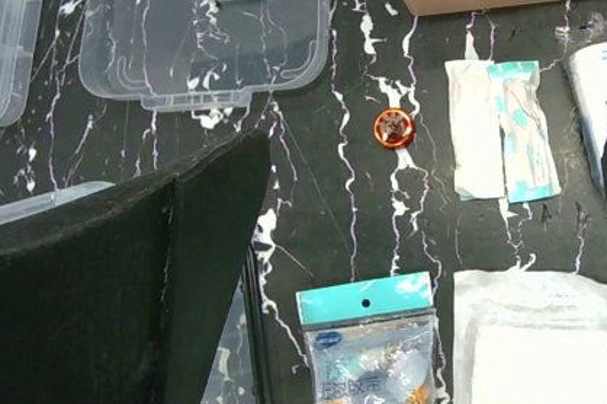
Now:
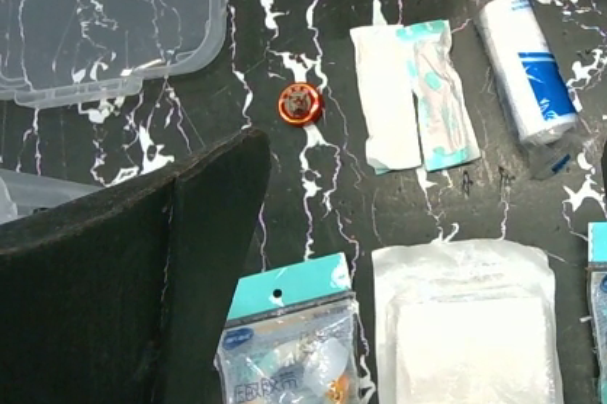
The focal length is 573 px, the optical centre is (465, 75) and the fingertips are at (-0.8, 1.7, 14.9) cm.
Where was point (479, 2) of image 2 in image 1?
[568, 45]
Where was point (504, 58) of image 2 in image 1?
[592, 105]
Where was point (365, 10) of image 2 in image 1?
[458, 43]
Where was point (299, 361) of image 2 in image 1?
[384, 367]
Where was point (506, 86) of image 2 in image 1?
[591, 130]
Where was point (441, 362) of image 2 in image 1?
[511, 383]
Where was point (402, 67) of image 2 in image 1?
[492, 102]
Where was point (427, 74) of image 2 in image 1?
[515, 111]
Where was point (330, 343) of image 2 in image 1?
[412, 354]
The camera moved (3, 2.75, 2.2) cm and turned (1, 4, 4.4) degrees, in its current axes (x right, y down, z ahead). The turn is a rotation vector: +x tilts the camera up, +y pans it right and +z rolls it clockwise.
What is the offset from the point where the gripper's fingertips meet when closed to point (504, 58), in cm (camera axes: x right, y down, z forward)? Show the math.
In image 1: (592, 105)
Lens distortion: small
With the camera's turn undone = (592, 105) rotated by (-1, -4, -4.4) degrees = (553, 106)
Disparity in x = 553 - 504 = 49 px
Pixels from centre = 553 - 465 = 88 px
Depth = (focal length * move right - pixels from centre * move ahead) / disparity = (573 * 3 - 88 * 2.2) / 49 = (1719 - 193.6) / 49 = 1525.4 / 49 = 31.1 cm
Right of the camera = (x - centre x) * depth / focal length = (504 - 465) * 31.1 / 573 = 2.1 cm
Down from the camera = (y - centre y) * depth / focal length = (58 - 75) * 31.1 / 573 = -0.9 cm
From the fingertips = (right, down, depth) - fingertips = (2.1, -0.9, 31.1) - (-0.8, 1.7, 14.9) = (2.9, -2.6, 16.2) cm
Is that point where the fingertips would close? no
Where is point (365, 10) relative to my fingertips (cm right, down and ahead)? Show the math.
In image 1: (458, 43)
Lens distortion: small
With the camera's turn undone = (458, 43) rotated by (-1, -4, -4.4) degrees = (416, 55)
Disparity in x = 416 - 365 = 51 px
Pixels from centre = 416 - 465 = -49 px
Depth = (focal length * move right - pixels from centre * move ahead) / disparity = (573 * 3 - (-49) * 2.2) / 51 = (1719 - (-107.8)) / 51 = 1826.8 / 51 = 35.8 cm
Right of the camera = (x - centre x) * depth / focal length = (365 - 465) * 35.8 / 573 = -6.2 cm
Down from the camera = (y - centre y) * depth / focal length = (10 - 75) * 35.8 / 573 = -4.1 cm
From the fingertips = (right, down, depth) - fingertips = (-6.2, -4.1, 35.8) - (-0.8, 1.7, 14.9) = (-5.4, -5.8, 20.9) cm
Is that point where the fingertips would close? no
